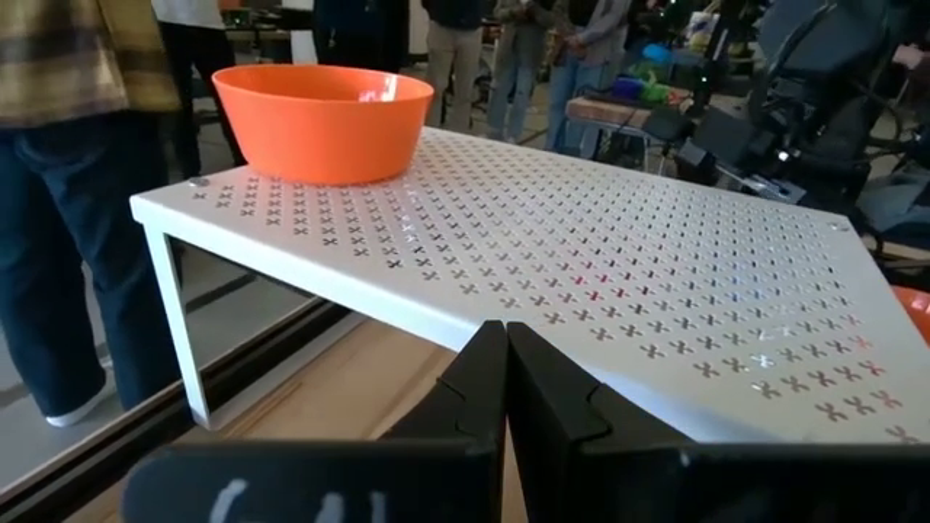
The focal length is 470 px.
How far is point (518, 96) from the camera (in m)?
3.394
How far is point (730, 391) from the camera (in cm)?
13.8
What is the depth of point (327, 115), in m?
0.232
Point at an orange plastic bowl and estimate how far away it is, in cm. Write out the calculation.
Pixel: (317, 137)
Edge pixels: (231, 124), (422, 124)
Span in the image = 422 - 231 = 191 px
True span ≈ 9.9 cm
Depth = focal length · true span / span in the image = 470 · 9.9 / 191 = 24.4 cm
